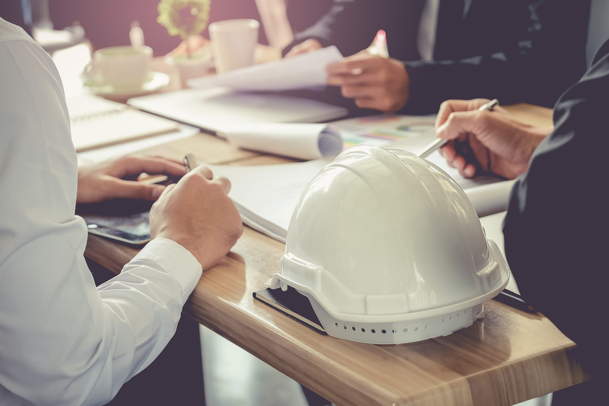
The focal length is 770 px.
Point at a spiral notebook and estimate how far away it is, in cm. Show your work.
Position in the image: (111, 122)
Opposite edges: (71, 120), (178, 127)
Size in pixels = sqrt((178 - 71)**2 + (127 - 120)**2) = 107 px
Real size ~ 21.5 cm
Distance = focal length * real size / size in pixels = 770 * 21.5 / 107 = 154.7 cm
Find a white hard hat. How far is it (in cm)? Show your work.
Position in the image: (390, 250)
Opposite edges: (295, 213), (497, 292)
Size in pixels = sqrt((497 - 295)**2 + (292 - 213)**2) = 217 px
Real size ~ 22.9 cm
Distance = focal length * real size / size in pixels = 770 * 22.9 / 217 = 81.3 cm
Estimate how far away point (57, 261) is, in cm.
82.3
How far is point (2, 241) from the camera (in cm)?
80.7
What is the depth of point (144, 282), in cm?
92.7
